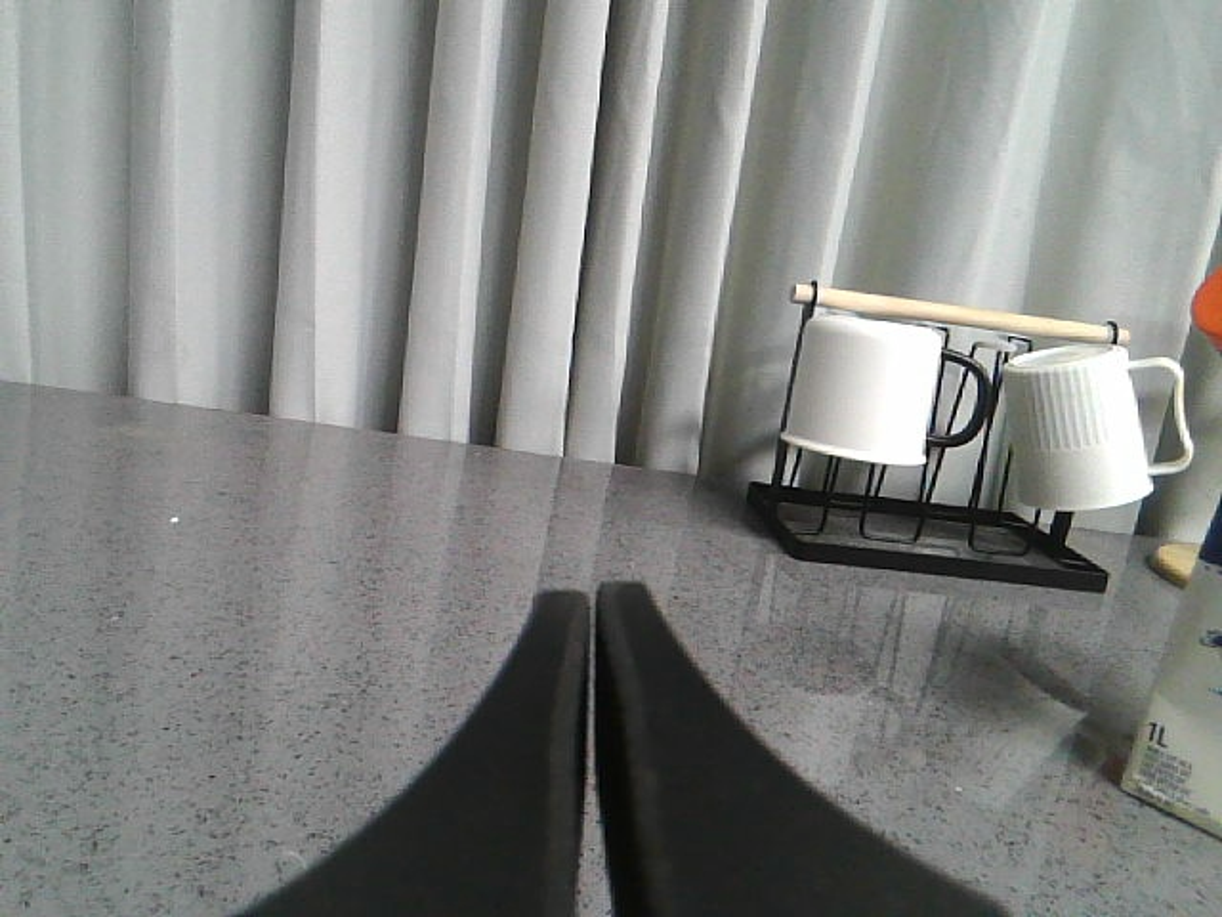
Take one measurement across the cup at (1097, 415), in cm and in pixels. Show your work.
Real span ≈ 10.5 cm
Opposite edges: (1088, 345), (1109, 504)
Span in the image = √((1109 - 1088)² + (504 - 345)²) = 160 px
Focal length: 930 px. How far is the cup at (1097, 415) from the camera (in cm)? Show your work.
Distance = focal length · real span / span in the image = 930 · 10.5 / 160 = 61.0 cm
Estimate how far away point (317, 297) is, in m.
0.758
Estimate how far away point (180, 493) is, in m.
0.584
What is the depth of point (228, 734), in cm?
35.1
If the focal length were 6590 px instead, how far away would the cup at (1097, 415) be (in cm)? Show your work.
Distance = focal length · real span / span in the image = 6590 · 10.5 / 160 = 432.5 cm
